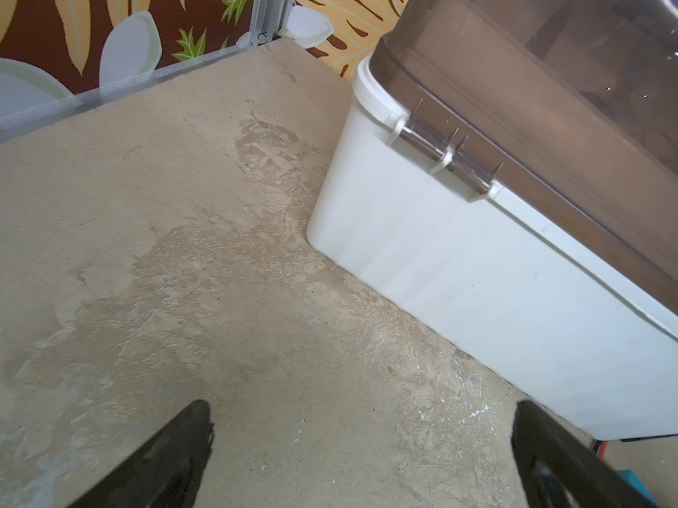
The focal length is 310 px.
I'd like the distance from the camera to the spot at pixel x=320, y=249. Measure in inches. Approximately 9.6 inches
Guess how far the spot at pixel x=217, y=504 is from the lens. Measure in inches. Approximately 6.1 inches
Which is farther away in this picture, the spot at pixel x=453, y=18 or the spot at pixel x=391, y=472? The spot at pixel x=391, y=472
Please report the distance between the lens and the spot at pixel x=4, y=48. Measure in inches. Approximately 9.0 inches
